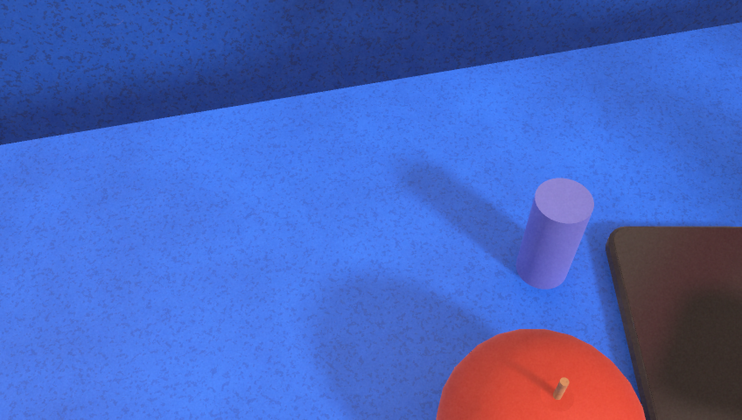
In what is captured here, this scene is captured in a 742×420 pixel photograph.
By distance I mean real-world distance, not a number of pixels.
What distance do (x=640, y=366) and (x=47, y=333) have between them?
9.40 inches

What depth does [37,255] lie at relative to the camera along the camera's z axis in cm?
29.8

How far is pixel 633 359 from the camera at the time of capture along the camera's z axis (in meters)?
0.257

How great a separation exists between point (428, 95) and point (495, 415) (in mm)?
205

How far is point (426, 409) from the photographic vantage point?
9.86 inches

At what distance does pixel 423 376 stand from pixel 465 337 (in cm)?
2.4

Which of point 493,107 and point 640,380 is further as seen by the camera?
point 493,107

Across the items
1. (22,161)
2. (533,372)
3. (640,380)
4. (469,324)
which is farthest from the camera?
(22,161)

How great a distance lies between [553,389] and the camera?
191mm

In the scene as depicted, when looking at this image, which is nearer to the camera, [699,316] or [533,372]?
[533,372]

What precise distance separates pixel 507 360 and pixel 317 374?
3.49 inches

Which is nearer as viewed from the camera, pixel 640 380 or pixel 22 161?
pixel 640 380

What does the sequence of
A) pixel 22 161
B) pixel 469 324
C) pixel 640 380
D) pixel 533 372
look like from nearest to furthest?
pixel 533 372 → pixel 640 380 → pixel 469 324 → pixel 22 161

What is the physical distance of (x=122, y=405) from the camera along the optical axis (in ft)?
0.834

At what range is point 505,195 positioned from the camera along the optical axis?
313 millimetres

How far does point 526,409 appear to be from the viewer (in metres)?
0.189

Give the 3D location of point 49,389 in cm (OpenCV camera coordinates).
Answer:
(-12.6, 7.1, 25.9)

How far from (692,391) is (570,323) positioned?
5.0 cm

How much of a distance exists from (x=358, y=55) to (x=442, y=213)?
0.488 m

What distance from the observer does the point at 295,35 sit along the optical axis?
0.717 meters

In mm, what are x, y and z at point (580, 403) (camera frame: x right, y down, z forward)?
(60, 56, 189)

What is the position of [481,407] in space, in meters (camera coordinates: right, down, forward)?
(0.033, 0.058, 0.194)

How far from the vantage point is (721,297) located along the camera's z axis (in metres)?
0.268
